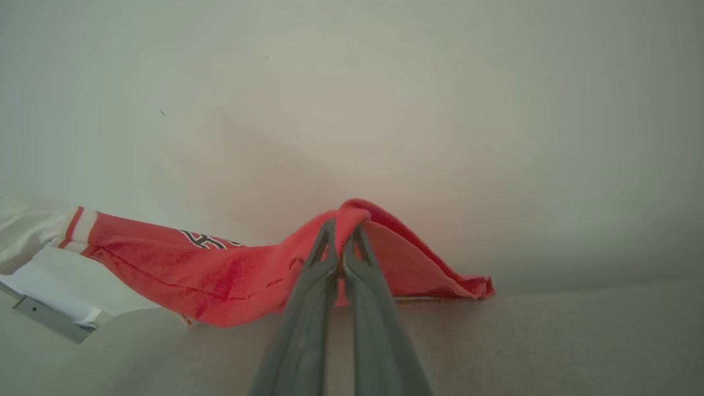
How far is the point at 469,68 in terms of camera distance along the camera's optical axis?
0.223 metres

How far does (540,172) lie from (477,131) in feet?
0.255

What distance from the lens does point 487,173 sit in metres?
0.273

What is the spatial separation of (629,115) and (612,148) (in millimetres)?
29

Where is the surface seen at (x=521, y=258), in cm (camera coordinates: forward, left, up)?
(32.6, -20.8, -4.9)

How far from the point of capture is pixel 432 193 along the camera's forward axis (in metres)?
0.303

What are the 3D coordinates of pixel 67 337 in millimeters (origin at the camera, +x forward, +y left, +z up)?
(826, 938, -396)

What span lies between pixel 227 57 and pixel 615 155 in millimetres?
382

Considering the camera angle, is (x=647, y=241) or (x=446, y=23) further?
(x=647, y=241)

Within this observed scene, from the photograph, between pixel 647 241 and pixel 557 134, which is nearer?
pixel 557 134

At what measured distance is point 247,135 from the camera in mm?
312

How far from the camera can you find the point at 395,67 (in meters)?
0.236

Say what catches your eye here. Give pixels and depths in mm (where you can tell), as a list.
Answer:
- white slab (60,281): 755 mm
- striped cuff (75,225)

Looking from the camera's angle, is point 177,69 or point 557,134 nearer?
point 557,134

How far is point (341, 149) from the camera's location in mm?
296

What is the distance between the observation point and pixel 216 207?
399 mm

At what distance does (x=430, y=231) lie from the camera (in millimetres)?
334

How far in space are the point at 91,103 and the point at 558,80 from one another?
533mm
